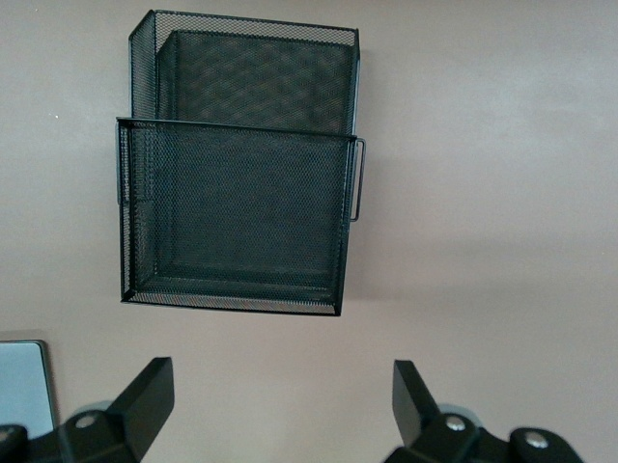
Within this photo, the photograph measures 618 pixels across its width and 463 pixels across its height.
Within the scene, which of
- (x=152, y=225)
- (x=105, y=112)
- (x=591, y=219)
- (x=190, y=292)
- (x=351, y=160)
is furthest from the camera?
(x=591, y=219)

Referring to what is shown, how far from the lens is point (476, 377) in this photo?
604 mm

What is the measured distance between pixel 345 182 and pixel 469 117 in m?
0.24

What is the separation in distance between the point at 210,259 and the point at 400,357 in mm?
334

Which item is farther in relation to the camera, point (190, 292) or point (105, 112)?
point (105, 112)

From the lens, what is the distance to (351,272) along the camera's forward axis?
56.8 cm

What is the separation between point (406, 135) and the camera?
53.3 cm

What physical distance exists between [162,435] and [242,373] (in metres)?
0.18

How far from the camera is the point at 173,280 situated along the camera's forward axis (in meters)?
0.46

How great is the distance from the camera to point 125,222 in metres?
0.41

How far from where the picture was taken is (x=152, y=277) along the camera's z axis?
18.63 inches

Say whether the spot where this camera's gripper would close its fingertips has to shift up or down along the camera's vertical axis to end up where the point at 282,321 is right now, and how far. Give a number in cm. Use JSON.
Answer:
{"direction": "down", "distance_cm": 7.8}

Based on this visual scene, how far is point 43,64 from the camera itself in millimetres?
505

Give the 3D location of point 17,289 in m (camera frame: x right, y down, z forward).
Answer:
(-0.445, 0.086, 0.560)

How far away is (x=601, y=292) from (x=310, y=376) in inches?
18.78

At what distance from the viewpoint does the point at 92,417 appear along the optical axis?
108 millimetres

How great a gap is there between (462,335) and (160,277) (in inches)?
18.06

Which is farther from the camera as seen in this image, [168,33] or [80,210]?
[80,210]

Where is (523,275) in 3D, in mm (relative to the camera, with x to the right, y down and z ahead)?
(329, 66, 574)

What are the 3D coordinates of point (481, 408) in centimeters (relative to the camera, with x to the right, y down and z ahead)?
(28.1, 29.1, 61.4)

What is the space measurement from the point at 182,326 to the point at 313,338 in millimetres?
203

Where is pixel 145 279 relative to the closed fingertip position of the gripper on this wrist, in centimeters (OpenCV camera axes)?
(-19.2, -0.3, 29.0)

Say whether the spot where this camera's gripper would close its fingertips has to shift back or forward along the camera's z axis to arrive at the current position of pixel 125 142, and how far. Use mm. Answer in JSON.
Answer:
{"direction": "forward", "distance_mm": 234}

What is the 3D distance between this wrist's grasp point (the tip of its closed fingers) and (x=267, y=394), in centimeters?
48.7

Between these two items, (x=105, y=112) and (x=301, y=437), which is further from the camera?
(x=301, y=437)

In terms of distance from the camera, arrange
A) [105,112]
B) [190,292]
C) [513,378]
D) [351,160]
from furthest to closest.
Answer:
[513,378]
[105,112]
[190,292]
[351,160]

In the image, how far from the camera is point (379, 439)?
24.46 inches
